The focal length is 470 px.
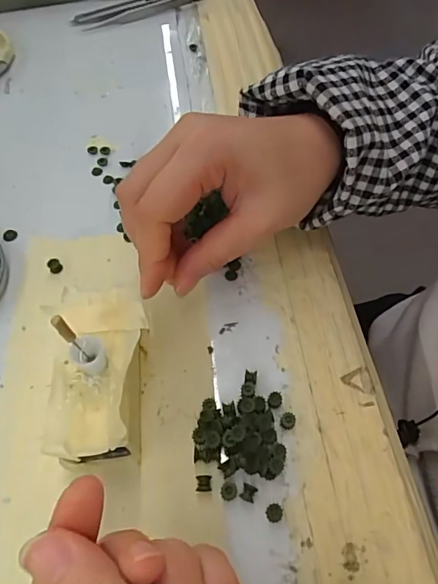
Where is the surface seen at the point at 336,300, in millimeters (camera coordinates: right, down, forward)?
(71, 5, 277)

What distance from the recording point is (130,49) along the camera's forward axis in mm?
410

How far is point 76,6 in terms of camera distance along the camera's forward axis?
1.449 ft

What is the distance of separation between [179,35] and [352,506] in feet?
1.300

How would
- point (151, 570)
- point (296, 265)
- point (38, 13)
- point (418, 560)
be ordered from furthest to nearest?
point (38, 13) > point (296, 265) > point (418, 560) > point (151, 570)

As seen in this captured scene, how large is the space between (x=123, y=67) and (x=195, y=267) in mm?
241

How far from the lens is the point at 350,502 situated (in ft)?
0.740

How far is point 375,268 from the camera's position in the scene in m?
0.535

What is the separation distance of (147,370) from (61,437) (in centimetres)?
6.0

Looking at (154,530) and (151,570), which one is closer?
(151,570)

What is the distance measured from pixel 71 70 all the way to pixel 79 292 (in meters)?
0.236

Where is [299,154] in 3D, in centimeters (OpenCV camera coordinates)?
(4.1, -7.0, 23.3)

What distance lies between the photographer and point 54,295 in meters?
0.285

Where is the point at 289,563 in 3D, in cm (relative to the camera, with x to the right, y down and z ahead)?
(3.2, 12.0, 21.6)

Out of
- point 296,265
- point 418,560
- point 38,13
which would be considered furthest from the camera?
point 38,13

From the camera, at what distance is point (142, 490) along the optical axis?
0.758ft

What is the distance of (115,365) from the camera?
23.1 cm

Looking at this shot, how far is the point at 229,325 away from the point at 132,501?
0.327 feet

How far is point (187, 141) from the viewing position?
0.712 feet

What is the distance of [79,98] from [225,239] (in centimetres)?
22.2

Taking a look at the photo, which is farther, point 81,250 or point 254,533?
point 81,250

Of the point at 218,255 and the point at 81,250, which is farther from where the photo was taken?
the point at 81,250

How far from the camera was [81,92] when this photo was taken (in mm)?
381
